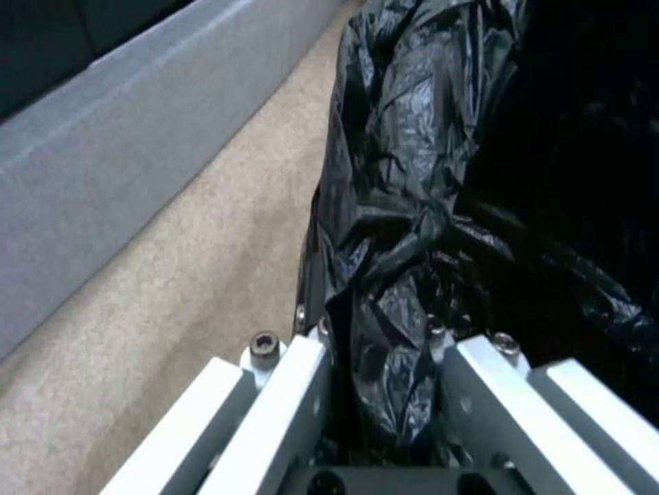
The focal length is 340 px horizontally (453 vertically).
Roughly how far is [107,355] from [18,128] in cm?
21.1

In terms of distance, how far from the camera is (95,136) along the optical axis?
375 millimetres

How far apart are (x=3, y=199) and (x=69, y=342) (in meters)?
0.16

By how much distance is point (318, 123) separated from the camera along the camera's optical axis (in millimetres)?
665

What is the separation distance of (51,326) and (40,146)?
186 mm

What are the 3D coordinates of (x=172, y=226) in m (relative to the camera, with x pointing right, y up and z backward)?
(-0.240, 0.023, -0.511)

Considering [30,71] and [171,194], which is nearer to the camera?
[30,71]

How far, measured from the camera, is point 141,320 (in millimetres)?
440

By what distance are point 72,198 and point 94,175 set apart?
0.098ft

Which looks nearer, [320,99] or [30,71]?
[30,71]

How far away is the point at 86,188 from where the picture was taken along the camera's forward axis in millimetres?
390

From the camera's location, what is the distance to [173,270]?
478 mm

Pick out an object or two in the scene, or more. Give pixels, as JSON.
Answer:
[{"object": "crinkly black bag", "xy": [425, 172]}]

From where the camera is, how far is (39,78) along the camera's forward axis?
0.33 metres

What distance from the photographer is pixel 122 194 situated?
0.44m

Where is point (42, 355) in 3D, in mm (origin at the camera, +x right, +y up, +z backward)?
(-349, -99, -403)

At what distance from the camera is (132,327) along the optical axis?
434 mm

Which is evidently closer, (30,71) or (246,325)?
(30,71)
